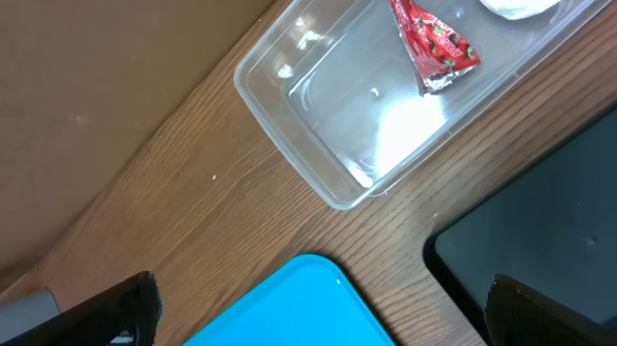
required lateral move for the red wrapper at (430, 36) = Right.
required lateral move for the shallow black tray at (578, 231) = Right.
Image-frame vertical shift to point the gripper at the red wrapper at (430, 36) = Up.
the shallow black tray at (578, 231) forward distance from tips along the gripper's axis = 20.1 centimeters.
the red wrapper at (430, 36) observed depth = 35.8 centimeters.
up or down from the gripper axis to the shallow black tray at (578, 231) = Down.
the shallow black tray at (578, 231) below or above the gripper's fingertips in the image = Above.
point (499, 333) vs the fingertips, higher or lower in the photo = Lower.
